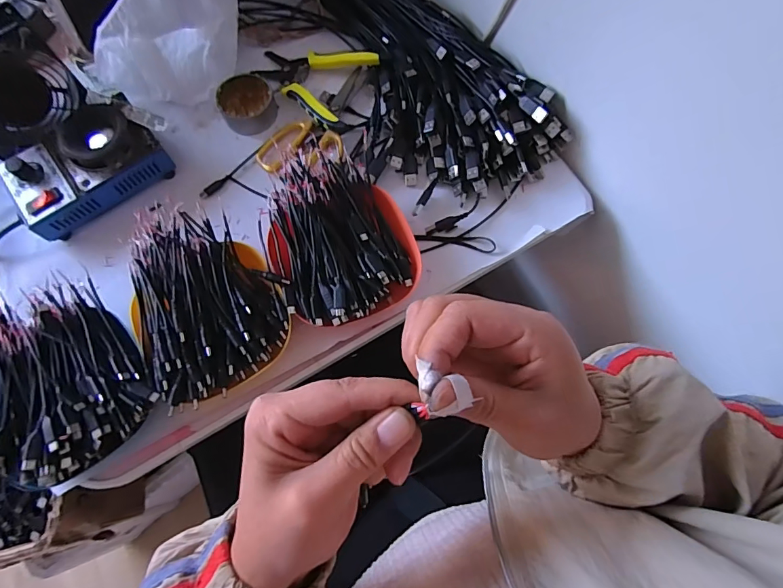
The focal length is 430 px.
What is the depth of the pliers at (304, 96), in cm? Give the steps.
Opposite edges: (265, 55), (379, 56)
True span across the line of sight ≈ 13.4 cm
Span in the image = √((379 − 265)² + (56 − 55)²) = 114 px
Depth = focal length × true span ÷ span in the image = 430 × 13.4 ÷ 114 = 50.5 cm
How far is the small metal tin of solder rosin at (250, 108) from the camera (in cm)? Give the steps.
Opposite edges: (216, 105), (277, 105)
True span across the line of sight ≈ 7.1 cm
Span in the image = 277 − 216 = 61 px
Depth = focal length × true span ÷ span in the image = 430 × 7.1 ÷ 61 = 50.0 cm
